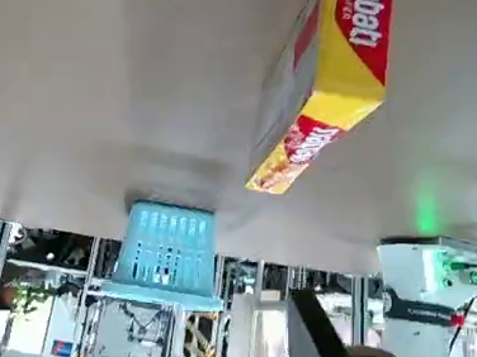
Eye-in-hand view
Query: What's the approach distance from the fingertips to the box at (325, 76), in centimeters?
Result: Approximately 10.3 centimeters.
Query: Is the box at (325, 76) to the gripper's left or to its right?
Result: Hmm, right.
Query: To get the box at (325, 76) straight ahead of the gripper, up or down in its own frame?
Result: The gripper should go up.
